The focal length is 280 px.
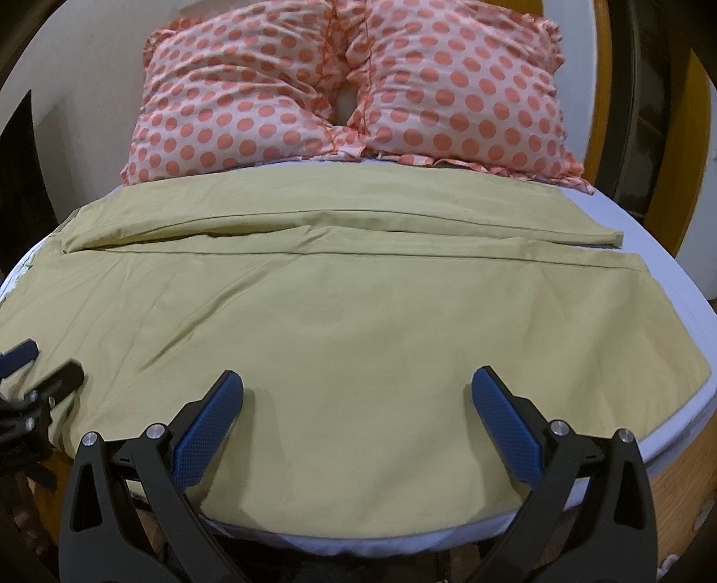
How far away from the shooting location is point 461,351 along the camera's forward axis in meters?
0.127

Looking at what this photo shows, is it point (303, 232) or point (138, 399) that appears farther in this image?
point (303, 232)

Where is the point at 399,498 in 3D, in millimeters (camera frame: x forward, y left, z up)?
(78, -15, -73)

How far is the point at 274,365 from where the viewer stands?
0.123 metres

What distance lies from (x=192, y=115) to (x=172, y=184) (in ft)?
0.447

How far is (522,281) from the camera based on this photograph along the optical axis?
6.51 inches

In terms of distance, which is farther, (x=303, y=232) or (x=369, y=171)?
(x=369, y=171)

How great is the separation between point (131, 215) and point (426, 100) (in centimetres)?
43.0

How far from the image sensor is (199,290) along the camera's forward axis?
16.3 centimetres

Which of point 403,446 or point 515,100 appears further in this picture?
point 515,100

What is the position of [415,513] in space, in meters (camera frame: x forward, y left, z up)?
(0.073, -0.020, -0.078)

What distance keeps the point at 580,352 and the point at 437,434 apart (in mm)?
102

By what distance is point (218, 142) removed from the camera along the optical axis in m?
0.358

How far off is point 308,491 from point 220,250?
7.20 inches

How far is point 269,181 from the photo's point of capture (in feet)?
1.005

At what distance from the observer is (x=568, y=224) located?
0.778 ft

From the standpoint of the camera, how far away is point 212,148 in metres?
0.360
